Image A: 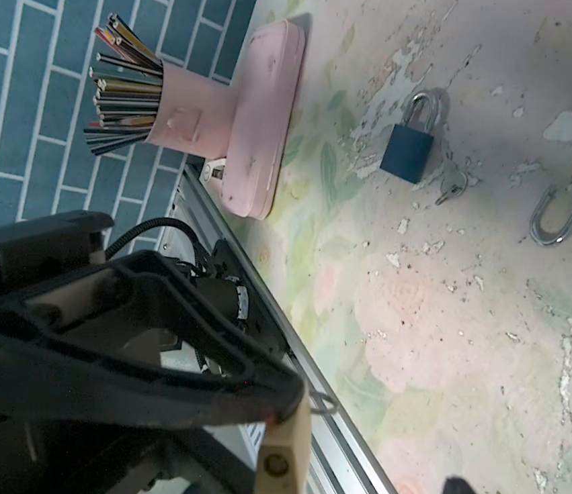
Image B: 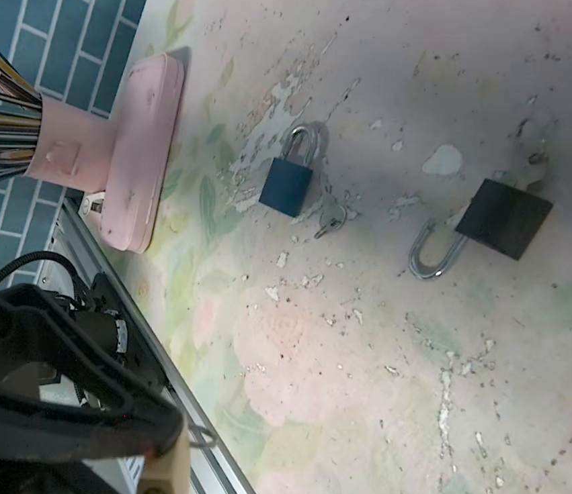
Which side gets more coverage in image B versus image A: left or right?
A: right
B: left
A
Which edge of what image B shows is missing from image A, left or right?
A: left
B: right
B
